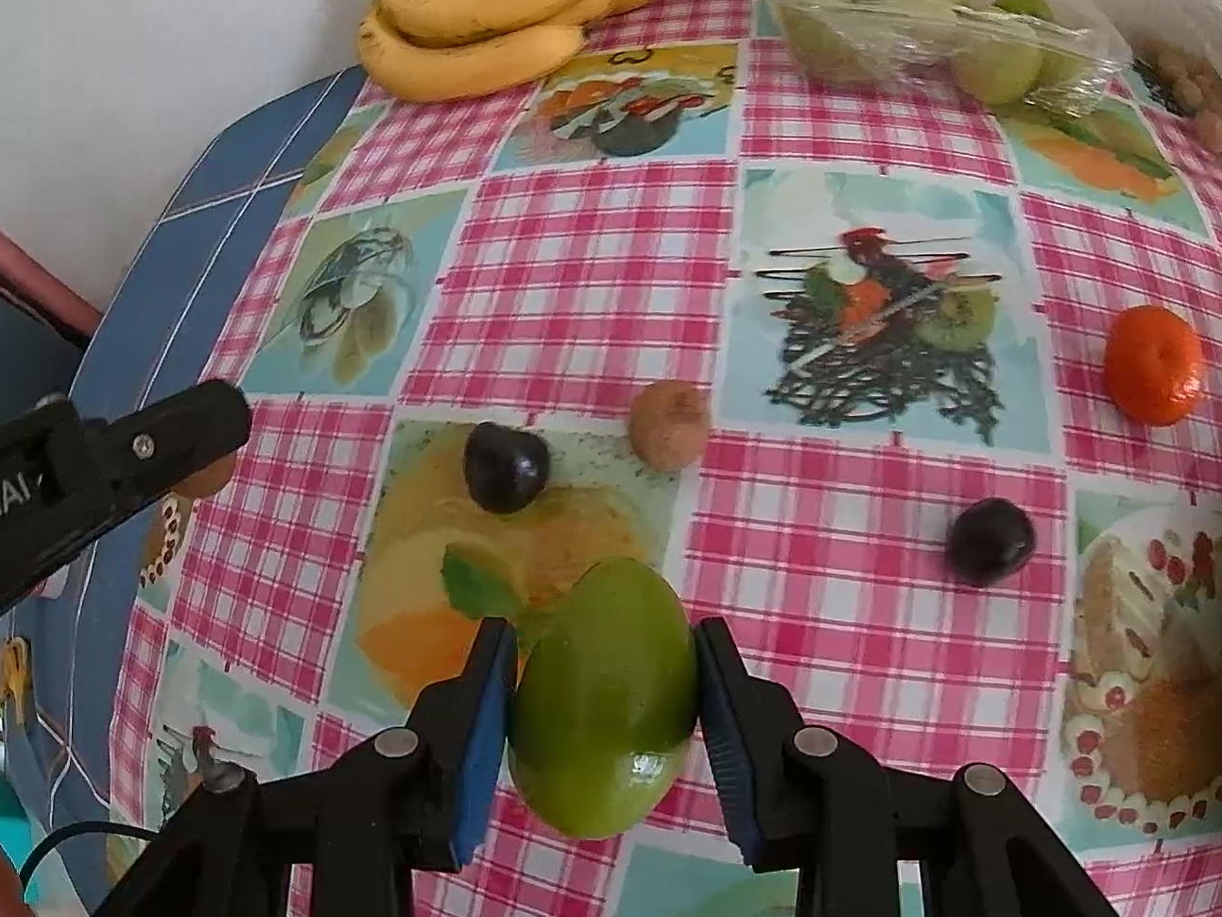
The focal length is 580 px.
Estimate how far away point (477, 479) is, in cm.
18.0
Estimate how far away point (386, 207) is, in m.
0.271
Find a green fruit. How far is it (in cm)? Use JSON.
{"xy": [606, 701], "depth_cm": 9.1}
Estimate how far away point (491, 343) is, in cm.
22.0
